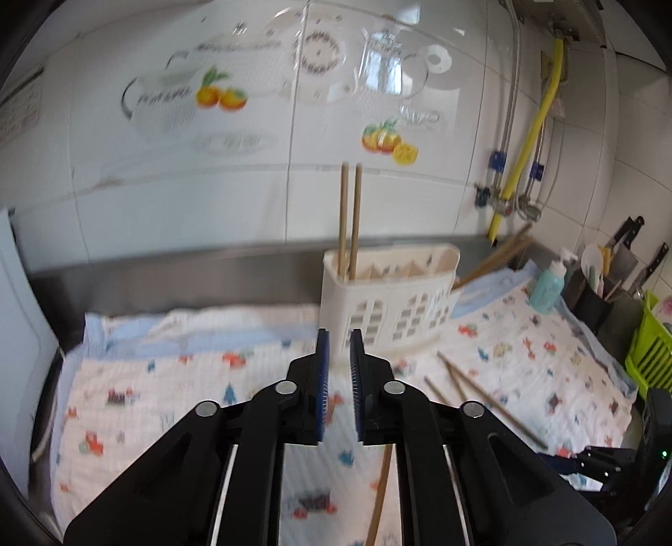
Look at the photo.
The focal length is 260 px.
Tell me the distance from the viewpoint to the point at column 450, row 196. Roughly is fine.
approx. 44cm

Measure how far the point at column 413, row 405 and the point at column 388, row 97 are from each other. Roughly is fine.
approx. 38cm

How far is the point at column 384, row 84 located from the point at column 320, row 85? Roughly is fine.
approx. 9cm

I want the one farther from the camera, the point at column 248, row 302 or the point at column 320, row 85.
the point at column 248, row 302

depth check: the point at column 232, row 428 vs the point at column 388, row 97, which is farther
the point at column 388, row 97

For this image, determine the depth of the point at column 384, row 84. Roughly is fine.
approx. 29cm

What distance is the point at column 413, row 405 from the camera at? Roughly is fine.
approx. 7cm

